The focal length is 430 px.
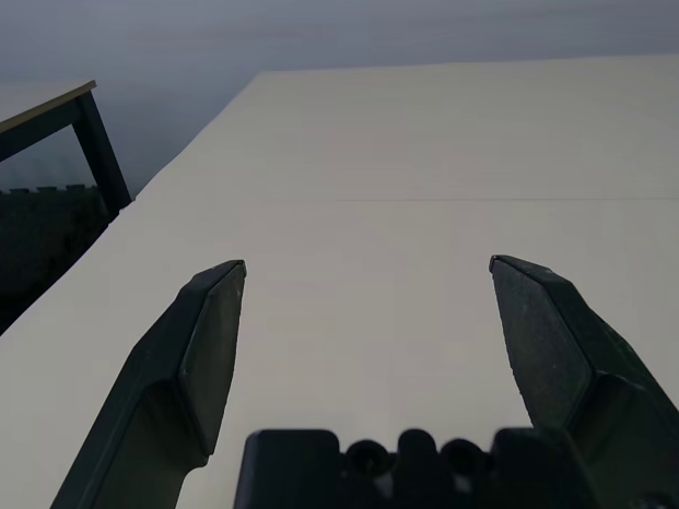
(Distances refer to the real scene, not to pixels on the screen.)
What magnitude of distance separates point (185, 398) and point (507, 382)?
0.650 ft

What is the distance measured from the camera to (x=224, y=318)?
103 millimetres

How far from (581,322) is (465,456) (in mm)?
42

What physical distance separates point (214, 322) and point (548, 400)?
0.073 metres

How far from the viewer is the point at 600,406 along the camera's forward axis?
77 mm

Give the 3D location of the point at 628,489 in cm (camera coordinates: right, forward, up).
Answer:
(4.8, 7.2, -4.0)

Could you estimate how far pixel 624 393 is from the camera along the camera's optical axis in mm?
73

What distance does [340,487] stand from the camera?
0.179 ft

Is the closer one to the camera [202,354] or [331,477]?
[331,477]

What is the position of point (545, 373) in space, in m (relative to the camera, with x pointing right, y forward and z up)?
(0.044, 0.091, -0.025)

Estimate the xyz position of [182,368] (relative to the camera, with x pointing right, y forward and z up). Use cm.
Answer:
(-2.9, 7.8, -2.1)

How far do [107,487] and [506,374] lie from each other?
218 mm

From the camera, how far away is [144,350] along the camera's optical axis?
0.081 m

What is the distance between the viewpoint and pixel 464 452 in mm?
60

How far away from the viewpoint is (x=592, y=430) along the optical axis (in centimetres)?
7.9

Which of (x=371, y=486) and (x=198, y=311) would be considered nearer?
(x=371, y=486)

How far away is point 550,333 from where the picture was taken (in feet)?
0.297

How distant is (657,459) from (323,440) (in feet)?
0.174

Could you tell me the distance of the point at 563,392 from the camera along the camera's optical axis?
0.275 ft

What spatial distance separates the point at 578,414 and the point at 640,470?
1.2 centimetres

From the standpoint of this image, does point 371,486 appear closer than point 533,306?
Yes
